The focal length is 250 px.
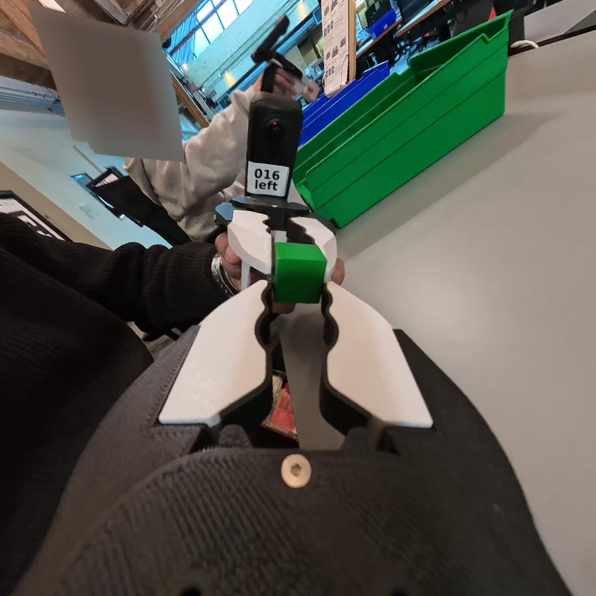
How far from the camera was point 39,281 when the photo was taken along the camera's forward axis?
0.830ft

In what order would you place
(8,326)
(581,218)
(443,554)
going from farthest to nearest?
(8,326) → (581,218) → (443,554)

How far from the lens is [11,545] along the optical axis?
15.3cm

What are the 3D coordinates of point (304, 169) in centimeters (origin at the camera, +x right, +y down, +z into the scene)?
(1.2, -26.3, 51.3)

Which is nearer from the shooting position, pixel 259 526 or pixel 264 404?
pixel 259 526

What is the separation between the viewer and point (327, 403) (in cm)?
7.4

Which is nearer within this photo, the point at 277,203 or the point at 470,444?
the point at 470,444

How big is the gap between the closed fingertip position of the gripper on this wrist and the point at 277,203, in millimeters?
123

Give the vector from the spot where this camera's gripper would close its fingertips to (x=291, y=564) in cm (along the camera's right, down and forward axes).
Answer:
(-0.1, 4.9, -10.6)

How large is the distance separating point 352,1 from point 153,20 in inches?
225.39

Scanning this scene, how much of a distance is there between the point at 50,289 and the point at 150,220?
3.207 feet

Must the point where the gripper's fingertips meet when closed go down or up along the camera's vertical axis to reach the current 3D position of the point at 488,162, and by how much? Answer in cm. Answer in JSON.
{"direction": "up", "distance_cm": 15.2}

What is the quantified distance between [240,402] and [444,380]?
60 millimetres

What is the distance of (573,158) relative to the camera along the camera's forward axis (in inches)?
8.89

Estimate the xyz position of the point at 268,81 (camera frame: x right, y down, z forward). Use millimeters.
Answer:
(-69, -496, 574)

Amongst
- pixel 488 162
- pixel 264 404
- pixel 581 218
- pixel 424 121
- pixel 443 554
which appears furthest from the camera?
pixel 424 121

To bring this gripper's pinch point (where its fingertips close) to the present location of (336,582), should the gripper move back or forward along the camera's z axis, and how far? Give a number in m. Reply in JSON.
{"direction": "back", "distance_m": 0.108}

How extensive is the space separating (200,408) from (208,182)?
81.3 cm

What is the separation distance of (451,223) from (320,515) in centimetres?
29.0

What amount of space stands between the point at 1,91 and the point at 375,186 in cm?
530.0

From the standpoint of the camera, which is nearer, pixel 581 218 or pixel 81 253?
pixel 581 218

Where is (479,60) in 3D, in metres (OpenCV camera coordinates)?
(0.214, -0.280, 0.295)

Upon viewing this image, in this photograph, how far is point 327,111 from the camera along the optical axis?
710 mm

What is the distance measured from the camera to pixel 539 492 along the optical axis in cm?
11.3

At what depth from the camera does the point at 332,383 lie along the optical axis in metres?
0.07

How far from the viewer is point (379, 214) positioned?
0.36m

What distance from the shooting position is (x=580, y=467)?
0.365 ft
